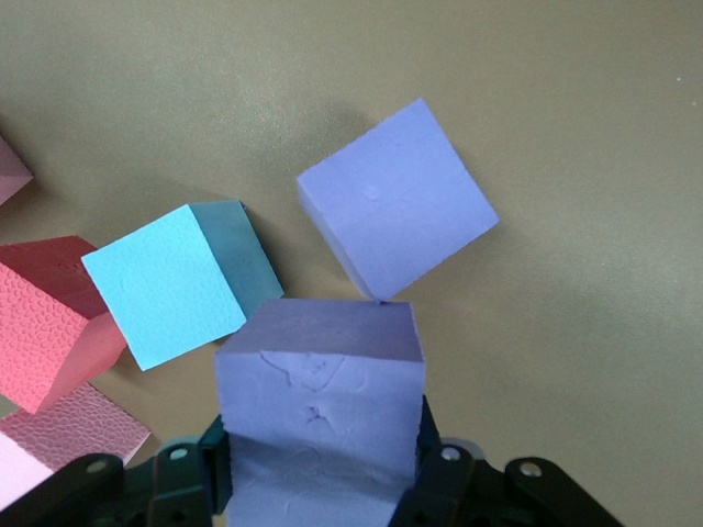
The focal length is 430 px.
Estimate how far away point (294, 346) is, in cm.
12.3
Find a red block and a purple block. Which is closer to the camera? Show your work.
Red block: pixel (62, 339), depth ≈ 19.8 cm
Purple block: pixel (393, 202), depth ≈ 17.0 cm
Comparison: 17.0 < 19.8
Answer: purple block
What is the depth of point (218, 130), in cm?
23.5
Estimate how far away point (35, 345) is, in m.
0.20
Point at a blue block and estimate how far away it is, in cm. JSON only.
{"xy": [181, 282], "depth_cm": 18.9}
